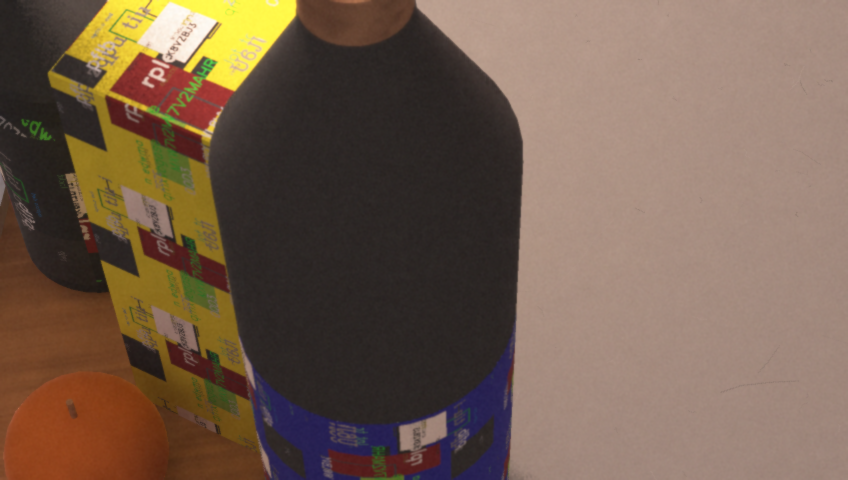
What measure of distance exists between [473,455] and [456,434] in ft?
0.077

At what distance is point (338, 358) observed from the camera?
1.738 feet

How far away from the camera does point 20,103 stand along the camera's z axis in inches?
26.40

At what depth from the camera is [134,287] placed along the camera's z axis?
667 mm

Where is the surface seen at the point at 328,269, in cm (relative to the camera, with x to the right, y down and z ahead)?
(-2.5, 0.8, 49.5)

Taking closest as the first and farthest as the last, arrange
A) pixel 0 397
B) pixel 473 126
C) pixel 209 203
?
pixel 473 126 → pixel 209 203 → pixel 0 397

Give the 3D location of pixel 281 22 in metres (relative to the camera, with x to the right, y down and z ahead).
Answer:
(-0.045, -0.068, 0.587)

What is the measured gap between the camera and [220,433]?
0.732 m

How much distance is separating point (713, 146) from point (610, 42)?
0.073m

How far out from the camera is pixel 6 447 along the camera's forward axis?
0.687 metres

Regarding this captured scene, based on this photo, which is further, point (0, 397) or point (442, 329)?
point (0, 397)

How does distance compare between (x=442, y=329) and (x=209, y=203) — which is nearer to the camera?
(x=442, y=329)

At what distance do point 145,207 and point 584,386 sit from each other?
214 millimetres

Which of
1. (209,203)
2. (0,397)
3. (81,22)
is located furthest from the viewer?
(0,397)

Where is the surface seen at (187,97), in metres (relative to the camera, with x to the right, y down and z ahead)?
(-0.072, -0.044, 0.571)

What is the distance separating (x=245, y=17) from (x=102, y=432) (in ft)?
0.571

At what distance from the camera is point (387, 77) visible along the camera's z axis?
0.470 m

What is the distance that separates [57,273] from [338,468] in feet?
0.726

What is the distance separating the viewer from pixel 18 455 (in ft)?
2.224

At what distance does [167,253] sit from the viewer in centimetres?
63.3

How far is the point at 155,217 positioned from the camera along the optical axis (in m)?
0.617

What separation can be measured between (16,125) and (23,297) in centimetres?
11.2
